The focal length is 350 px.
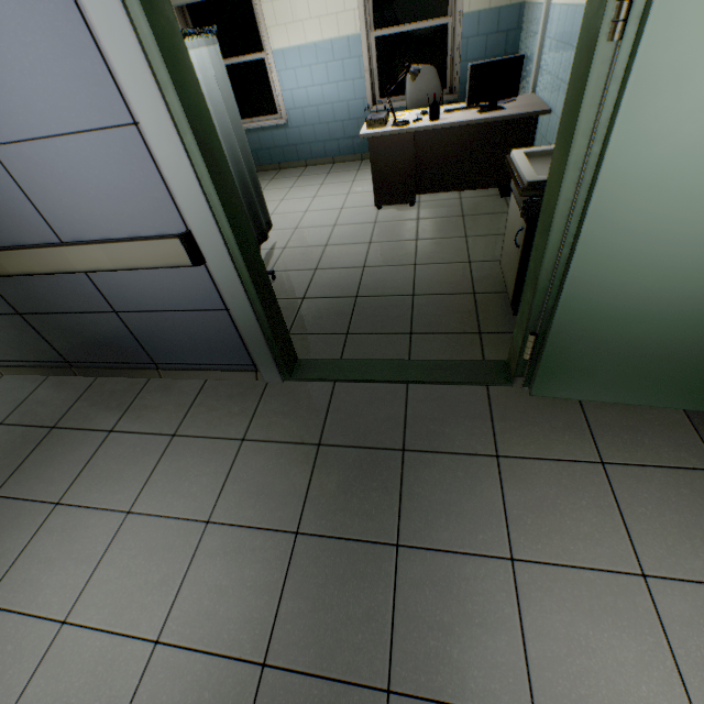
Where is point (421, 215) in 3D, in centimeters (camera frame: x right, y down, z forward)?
(82, -162, 416)

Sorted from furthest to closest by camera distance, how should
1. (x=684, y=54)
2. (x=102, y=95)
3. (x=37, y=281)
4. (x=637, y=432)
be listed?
(x=37, y=281)
(x=637, y=432)
(x=102, y=95)
(x=684, y=54)

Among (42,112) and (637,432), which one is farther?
(637,432)

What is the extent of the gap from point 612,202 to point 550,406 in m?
1.17

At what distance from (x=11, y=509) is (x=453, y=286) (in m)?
3.41

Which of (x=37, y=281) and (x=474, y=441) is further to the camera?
(x=37, y=281)

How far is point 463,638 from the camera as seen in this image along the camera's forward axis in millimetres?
1381

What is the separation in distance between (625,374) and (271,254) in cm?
341

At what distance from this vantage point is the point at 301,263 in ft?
12.3

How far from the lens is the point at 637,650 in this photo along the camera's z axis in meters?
1.29

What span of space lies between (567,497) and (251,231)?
6.93 ft

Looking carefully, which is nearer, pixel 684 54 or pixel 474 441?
pixel 684 54

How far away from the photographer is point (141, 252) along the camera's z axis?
1878 millimetres

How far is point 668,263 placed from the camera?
1401mm

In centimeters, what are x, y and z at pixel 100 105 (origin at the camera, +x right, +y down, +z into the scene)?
(-103, -102, 145)

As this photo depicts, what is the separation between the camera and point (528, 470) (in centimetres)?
182

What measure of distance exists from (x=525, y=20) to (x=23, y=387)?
6.83 metres

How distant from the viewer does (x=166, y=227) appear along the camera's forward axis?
1.80m

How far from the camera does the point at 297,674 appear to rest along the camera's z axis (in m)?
1.38

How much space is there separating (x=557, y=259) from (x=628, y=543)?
1.28 meters

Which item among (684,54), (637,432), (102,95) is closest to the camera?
(684,54)

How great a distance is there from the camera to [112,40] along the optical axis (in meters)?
1.26

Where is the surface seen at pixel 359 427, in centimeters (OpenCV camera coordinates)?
(4, 46, 216)
